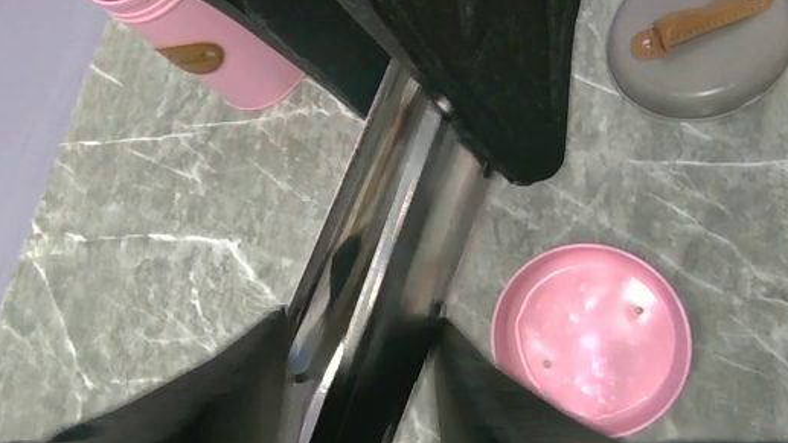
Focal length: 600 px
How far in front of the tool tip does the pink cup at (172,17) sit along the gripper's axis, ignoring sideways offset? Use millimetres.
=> Approx. 301 mm.
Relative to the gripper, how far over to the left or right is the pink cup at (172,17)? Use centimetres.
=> For the pink cup at (172,17): 14.2 cm left.
